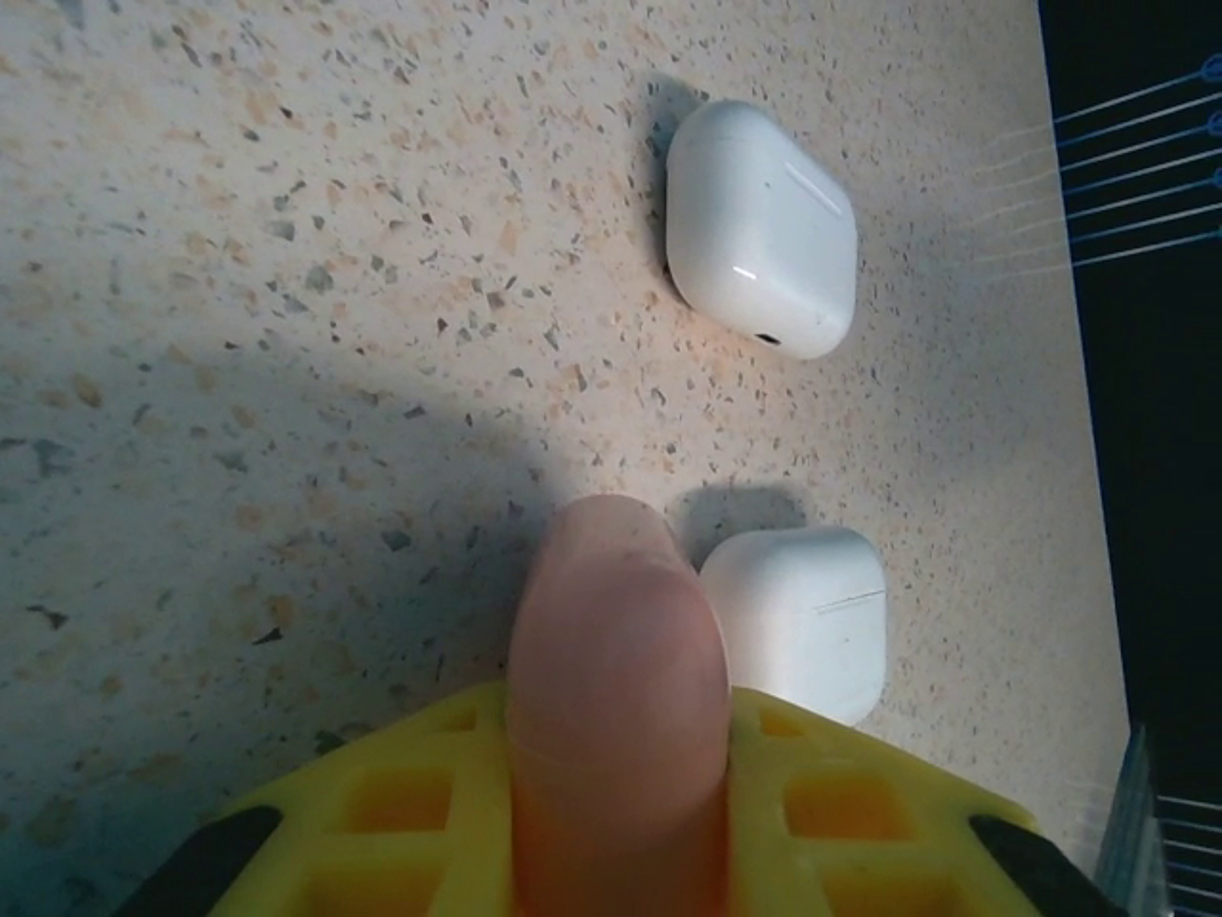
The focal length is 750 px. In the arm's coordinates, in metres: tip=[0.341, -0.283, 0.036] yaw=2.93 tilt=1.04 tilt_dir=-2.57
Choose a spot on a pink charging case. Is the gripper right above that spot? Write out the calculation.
Pink charging case: at (615, 705)
Going straight down, the gripper lands at: (492, 709)
Error right in the picture ≈ -0.023 m (measured in the arm's xy plane; from this camera angle, the point appears right of the landing spot)
Error up in the picture ≈ 0.007 m
Picture right, in the arm's axes = (cos(yaw), sin(yaw)) = (cos(2.93), sin(2.93)) = (-0.978, 0.210)
Picture up, in the arm's axes = (-sin(yaw), cos(yaw)) = (-0.210, -0.978)
Move = error right * picture right + error up * picture up = -0.023 * (-0.978, 0.210) + 0.007 * (-0.210, -0.978) = (0.021, -0.012) m
Goal = tip + move = (0.341, -0.283) + (0.021, -0.012) = (0.362, -0.295) m
Length of the move = sqrt(0.021^2 + (-0.012)^2) = 0.024 m
Lined up (within 0.02 m)? 0.024 >= 0.02, so no
